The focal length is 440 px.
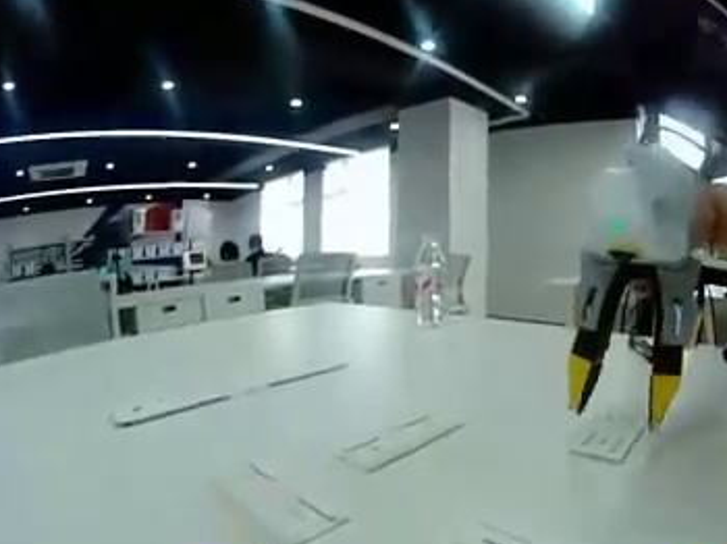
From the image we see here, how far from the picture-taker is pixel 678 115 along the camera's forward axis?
30.55 inches

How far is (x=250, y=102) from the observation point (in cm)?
456.6

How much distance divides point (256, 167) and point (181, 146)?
146.9 centimetres

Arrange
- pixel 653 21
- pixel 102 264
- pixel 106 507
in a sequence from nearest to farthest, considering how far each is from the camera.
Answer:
pixel 106 507 < pixel 653 21 < pixel 102 264

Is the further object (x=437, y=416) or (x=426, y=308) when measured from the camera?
(x=426, y=308)

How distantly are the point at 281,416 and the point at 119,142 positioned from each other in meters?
5.715

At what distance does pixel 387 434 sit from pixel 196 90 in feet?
15.058

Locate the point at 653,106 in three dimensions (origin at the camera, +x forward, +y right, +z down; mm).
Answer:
(781, 607, -407)

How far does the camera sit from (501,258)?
511.2 cm

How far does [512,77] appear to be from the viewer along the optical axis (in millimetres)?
3978

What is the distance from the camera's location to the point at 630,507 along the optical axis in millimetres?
189

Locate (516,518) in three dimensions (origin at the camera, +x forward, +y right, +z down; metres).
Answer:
(0.200, 0.079, 0.133)

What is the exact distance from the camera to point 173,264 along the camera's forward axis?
6.667 metres

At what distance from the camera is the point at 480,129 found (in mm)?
4569

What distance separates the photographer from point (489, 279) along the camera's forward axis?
5.207 m

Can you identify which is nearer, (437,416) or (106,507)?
(106,507)

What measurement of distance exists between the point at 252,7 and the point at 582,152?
3.775 m

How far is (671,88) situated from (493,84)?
3.804 meters

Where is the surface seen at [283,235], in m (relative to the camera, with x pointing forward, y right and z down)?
(6.630, -1.223, -0.573)

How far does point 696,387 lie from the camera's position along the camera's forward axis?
0.382m

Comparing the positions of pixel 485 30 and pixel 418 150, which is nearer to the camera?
pixel 485 30

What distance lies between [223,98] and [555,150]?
3773 mm

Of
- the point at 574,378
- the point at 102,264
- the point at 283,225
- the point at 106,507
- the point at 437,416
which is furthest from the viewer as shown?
the point at 283,225
